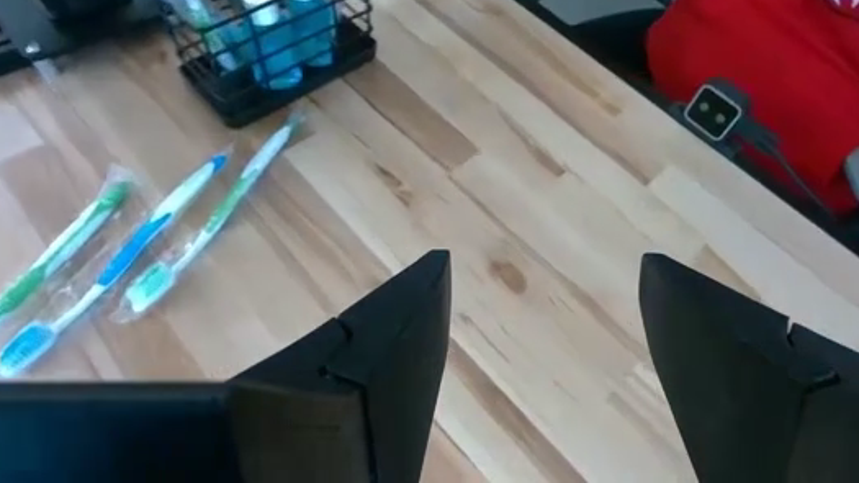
Turning the photo upside down by spinning it 180 degrees, on which side would the holder at 234,95 appear, left or right?
right
Where would you grab the holder at 234,95, its right or left side, to pull it out toward the nearest side edge of the image?
left
